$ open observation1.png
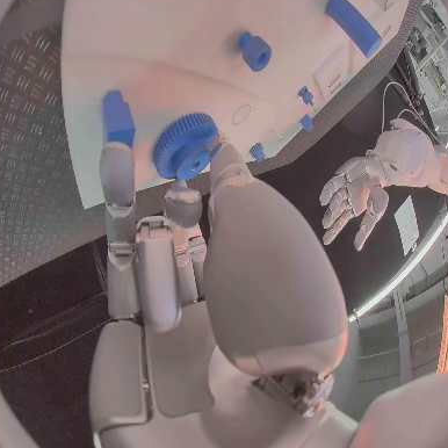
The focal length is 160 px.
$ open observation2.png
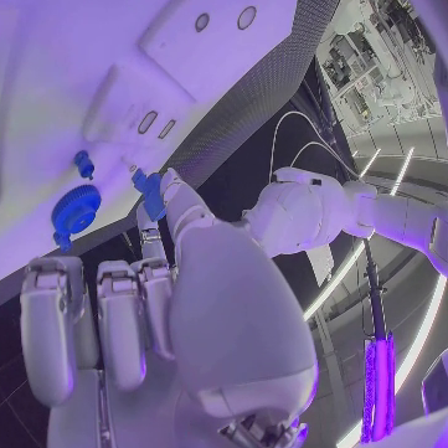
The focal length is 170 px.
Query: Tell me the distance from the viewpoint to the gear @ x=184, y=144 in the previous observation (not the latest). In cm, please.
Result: 10.9 centimetres.
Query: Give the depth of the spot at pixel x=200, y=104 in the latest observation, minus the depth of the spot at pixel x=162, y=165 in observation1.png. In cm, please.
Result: 8.4 centimetres.
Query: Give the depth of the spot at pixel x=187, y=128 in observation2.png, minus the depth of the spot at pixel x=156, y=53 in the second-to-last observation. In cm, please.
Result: 18.1 centimetres.
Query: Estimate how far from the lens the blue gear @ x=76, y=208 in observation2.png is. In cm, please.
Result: 12.8 centimetres.
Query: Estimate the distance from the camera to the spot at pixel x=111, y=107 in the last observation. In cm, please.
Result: 9.2 centimetres.
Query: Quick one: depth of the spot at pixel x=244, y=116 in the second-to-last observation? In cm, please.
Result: 14.9 centimetres.
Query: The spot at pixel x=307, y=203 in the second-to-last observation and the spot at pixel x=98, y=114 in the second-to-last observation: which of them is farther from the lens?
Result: The spot at pixel x=307, y=203 in the second-to-last observation.
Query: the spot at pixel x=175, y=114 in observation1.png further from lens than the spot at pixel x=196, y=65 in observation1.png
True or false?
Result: True.
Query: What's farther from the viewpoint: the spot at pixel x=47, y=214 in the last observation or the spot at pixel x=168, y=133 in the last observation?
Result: The spot at pixel x=168, y=133 in the last observation.
